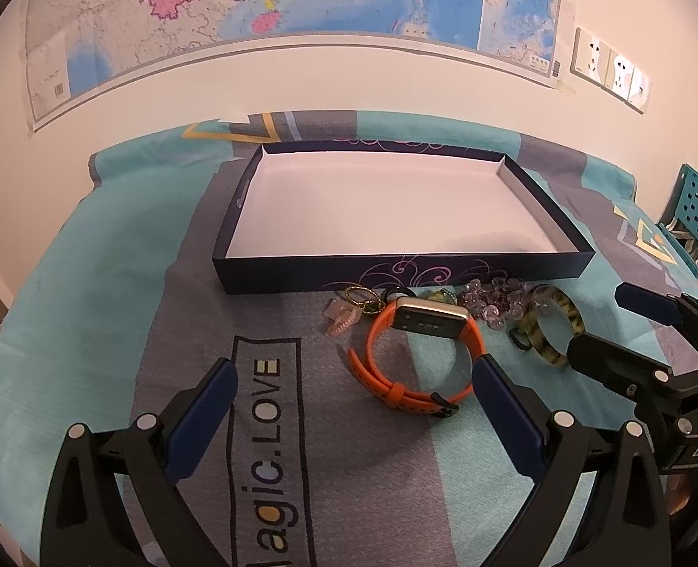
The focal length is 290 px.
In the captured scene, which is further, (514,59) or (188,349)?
(514,59)

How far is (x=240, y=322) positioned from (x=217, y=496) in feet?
0.338

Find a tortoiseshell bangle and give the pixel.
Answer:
(553,326)

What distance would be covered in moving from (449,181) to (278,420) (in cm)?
28.5

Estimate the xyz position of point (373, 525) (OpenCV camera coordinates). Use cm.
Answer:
(1.0, 10.9, 9.7)

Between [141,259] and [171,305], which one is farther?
[141,259]

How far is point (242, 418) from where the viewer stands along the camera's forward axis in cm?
13.0

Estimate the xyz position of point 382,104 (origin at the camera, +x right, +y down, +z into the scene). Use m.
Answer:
(0.043, -0.239, 0.335)

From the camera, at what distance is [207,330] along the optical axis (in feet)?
0.536

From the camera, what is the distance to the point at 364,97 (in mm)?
328

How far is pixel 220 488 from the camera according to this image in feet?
0.338

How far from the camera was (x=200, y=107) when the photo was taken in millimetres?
311

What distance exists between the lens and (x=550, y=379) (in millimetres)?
145

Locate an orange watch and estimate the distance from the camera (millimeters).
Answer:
[418,350], 163 millimeters

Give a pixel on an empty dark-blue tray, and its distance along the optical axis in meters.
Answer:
(398, 274), 0.181 meters

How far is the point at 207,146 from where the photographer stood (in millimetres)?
333

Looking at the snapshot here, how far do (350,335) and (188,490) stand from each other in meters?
0.127

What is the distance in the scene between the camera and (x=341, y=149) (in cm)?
29.5

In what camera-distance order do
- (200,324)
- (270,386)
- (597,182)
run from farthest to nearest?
(597,182)
(200,324)
(270,386)
